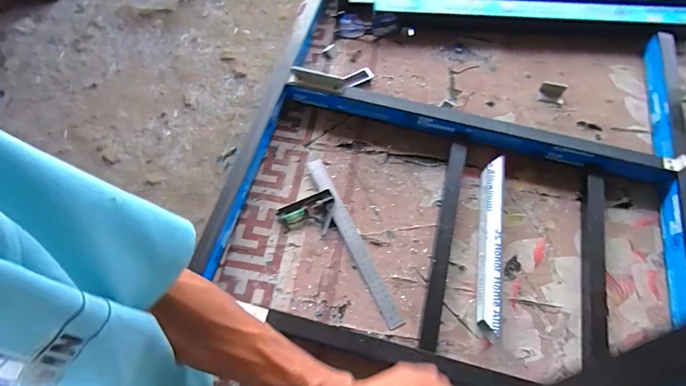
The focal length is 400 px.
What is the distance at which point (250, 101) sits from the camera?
5.558ft

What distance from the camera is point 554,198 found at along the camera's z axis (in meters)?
0.683

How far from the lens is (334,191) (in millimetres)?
672

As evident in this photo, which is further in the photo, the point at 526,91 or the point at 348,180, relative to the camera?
the point at 526,91

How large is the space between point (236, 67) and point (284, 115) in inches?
45.23

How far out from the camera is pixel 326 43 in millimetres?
839

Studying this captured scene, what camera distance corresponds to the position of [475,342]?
580 millimetres

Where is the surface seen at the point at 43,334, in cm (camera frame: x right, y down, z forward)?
(-15.4, 7.3, 20.6)

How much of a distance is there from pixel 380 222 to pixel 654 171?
470mm

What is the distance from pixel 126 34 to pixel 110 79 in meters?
0.284

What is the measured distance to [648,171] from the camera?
67.5 centimetres

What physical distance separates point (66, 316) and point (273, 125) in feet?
1.712

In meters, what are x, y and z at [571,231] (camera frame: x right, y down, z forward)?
(0.377, 0.063, 0.659)

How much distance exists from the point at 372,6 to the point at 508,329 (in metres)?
0.672

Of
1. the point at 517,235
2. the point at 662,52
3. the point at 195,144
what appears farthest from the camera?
the point at 195,144

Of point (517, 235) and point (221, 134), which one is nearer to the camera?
point (517, 235)

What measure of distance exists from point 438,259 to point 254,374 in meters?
0.332

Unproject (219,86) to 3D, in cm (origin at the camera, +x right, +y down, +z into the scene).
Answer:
(-53.3, -45.9, 172.1)

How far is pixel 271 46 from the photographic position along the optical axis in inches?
71.77

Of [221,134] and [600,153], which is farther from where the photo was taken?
[221,134]

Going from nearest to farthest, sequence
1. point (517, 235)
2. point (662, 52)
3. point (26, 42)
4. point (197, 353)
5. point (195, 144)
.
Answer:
point (197, 353), point (517, 235), point (662, 52), point (195, 144), point (26, 42)

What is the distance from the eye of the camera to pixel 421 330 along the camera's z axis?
0.581 m

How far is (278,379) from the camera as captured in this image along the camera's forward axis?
383 mm
